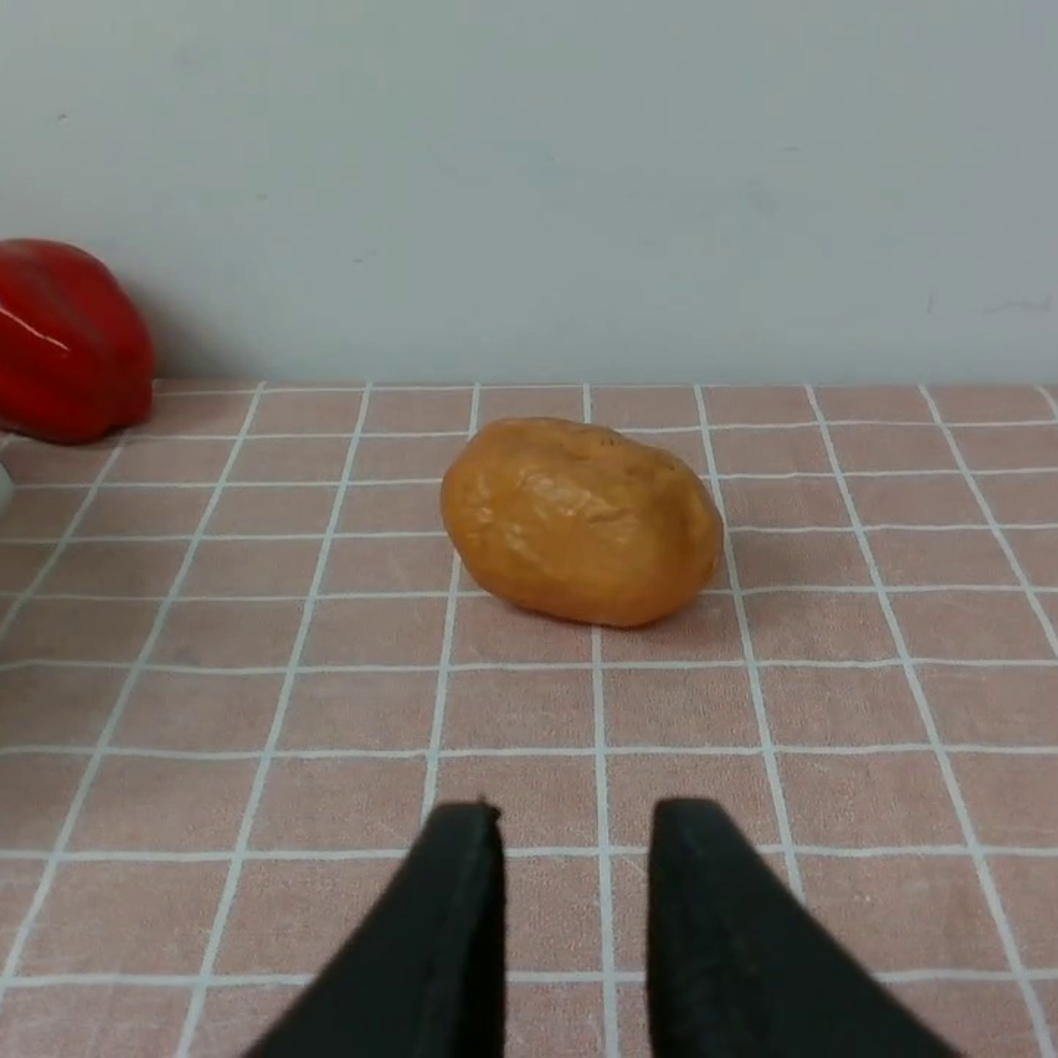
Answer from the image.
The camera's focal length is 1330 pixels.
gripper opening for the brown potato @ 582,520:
57 mm
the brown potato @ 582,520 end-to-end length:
84 mm
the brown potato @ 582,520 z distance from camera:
364 mm
